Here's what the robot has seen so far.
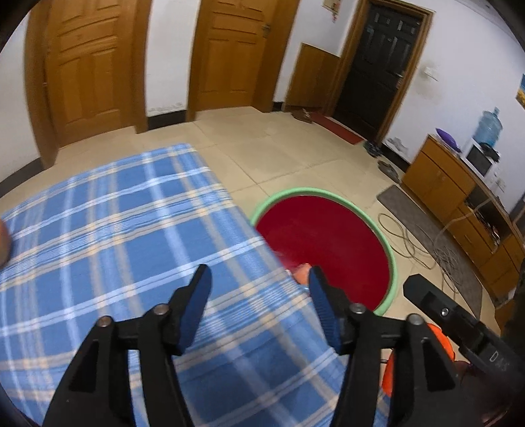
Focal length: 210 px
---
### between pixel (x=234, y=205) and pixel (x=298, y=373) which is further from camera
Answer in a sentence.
As for pixel (x=234, y=205) and pixel (x=298, y=373), the farther away is pixel (x=234, y=205).

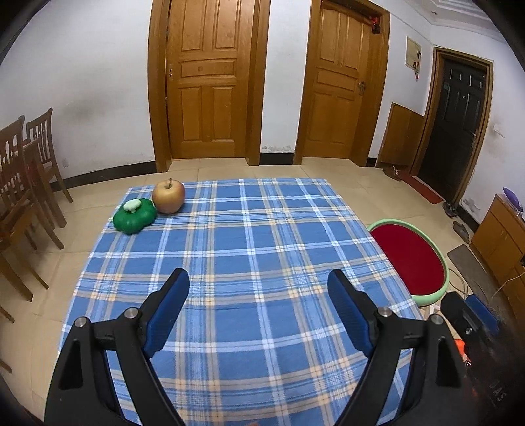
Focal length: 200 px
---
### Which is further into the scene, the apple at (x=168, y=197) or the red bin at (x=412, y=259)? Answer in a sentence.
Of the apple at (x=168, y=197) and the red bin at (x=412, y=259), the one with the larger depth is the red bin.

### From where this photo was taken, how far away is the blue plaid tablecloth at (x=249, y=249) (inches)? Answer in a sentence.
From the viewpoint of this photo, the blue plaid tablecloth at (x=249, y=249) is 12.8 in away.

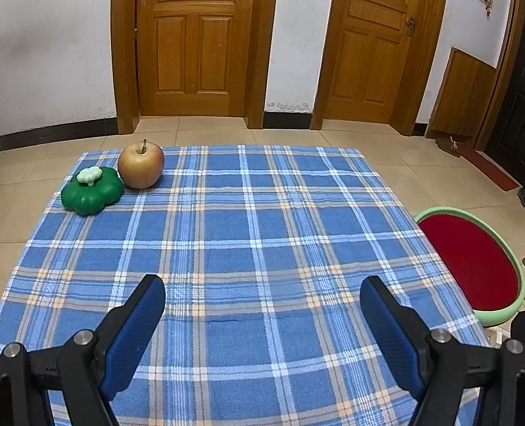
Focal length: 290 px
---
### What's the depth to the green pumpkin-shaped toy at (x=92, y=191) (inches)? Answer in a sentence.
The z-distance from the camera to the green pumpkin-shaped toy at (x=92, y=191) is 13.2 in.

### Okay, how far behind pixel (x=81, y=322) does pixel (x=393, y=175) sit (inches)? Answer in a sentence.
Behind pixel (x=81, y=322), at a greater camera distance, sits pixel (x=393, y=175), by 55.1 in.

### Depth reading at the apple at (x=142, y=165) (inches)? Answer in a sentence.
The estimated depth of the apple at (x=142, y=165) from the camera is 14.1 in.

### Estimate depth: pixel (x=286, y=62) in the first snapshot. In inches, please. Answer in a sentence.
The distance from the camera to pixel (x=286, y=62) in the first snapshot is 68.6 in.

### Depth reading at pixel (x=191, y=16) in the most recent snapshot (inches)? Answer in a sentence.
Looking through the camera, pixel (x=191, y=16) in the most recent snapshot is about 59.2 in away.

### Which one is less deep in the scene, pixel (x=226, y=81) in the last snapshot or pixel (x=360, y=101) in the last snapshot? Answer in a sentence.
Comparing pixel (x=226, y=81) in the last snapshot with pixel (x=360, y=101) in the last snapshot, the nearer to the camera is pixel (x=226, y=81) in the last snapshot.

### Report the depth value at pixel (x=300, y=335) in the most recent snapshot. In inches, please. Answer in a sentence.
The picture puts pixel (x=300, y=335) in the most recent snapshot at a depth of 9.6 in.

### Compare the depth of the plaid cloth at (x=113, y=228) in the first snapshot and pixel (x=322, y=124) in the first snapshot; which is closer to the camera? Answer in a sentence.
Between pixel (x=322, y=124) in the first snapshot and the plaid cloth at (x=113, y=228) in the first snapshot, the nearer to the camera turns out to be the plaid cloth at (x=113, y=228) in the first snapshot.

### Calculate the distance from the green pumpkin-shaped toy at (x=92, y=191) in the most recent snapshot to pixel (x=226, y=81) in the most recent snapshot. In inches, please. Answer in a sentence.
Between the green pumpkin-shaped toy at (x=92, y=191) in the most recent snapshot and pixel (x=226, y=81) in the most recent snapshot, the distance is 69.0 in.

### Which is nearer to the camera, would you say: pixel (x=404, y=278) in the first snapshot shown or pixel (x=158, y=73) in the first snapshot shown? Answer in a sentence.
Of pixel (x=158, y=73) in the first snapshot shown and pixel (x=404, y=278) in the first snapshot shown, the one nearer the lens is pixel (x=404, y=278) in the first snapshot shown.

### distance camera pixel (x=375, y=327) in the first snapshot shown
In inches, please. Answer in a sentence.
The depth of pixel (x=375, y=327) in the first snapshot shown is 2.4 in.

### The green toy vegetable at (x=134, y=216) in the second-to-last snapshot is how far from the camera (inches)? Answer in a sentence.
As far as I can tell, the green toy vegetable at (x=134, y=216) in the second-to-last snapshot is 13.1 in from the camera.

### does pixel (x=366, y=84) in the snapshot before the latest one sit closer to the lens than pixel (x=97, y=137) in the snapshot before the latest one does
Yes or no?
No.

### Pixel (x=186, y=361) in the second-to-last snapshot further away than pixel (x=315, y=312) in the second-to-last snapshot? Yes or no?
No.

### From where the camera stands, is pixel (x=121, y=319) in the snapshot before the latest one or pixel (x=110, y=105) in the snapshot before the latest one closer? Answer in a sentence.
Between pixel (x=110, y=105) in the snapshot before the latest one and pixel (x=121, y=319) in the snapshot before the latest one, the nearer to the camera turns out to be pixel (x=121, y=319) in the snapshot before the latest one.

